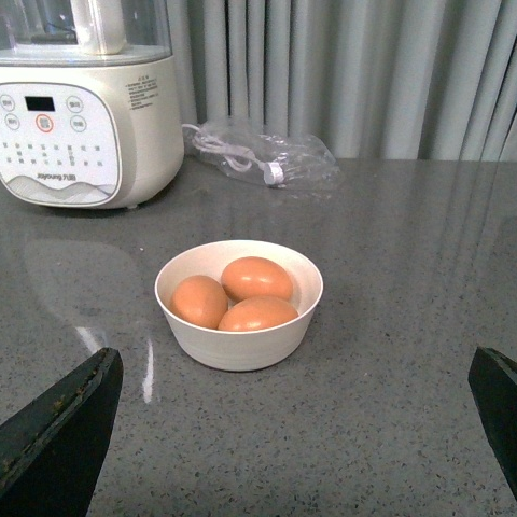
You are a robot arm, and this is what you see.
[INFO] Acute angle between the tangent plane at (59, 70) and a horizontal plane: 55 degrees
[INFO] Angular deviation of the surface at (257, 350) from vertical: 14 degrees
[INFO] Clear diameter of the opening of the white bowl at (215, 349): 108 millimeters
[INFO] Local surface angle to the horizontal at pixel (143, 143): 88 degrees
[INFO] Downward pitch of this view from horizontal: 30 degrees
